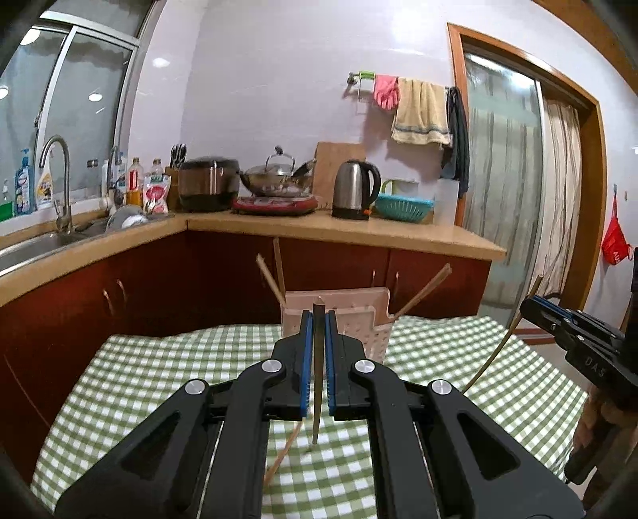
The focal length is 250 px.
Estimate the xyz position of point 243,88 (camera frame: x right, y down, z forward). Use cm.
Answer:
(-45.0, -100.3, 115.9)

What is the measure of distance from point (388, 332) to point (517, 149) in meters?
1.722

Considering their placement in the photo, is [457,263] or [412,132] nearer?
[457,263]

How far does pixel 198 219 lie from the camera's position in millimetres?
806

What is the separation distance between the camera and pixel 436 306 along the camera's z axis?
2.443 ft

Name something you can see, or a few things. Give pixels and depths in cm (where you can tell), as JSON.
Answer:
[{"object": "chopstick", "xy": [317, 379]}, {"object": "checkered table", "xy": [160, 379], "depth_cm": 32.2}]

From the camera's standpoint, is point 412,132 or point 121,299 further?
point 412,132

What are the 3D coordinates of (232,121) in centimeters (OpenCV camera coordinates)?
(-50.9, -79.9, 122.5)

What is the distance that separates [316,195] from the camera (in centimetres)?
120.3

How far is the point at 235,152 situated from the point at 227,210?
1.699 feet

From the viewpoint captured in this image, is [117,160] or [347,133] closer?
[117,160]

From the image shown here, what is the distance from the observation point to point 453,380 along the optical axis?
0.370 metres

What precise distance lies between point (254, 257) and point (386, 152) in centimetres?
85.2

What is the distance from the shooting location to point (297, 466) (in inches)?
8.75

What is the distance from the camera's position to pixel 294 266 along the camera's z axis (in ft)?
2.585

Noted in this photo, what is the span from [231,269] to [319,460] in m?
0.711

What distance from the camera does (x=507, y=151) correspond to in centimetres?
118.9

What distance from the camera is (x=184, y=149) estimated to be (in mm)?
994
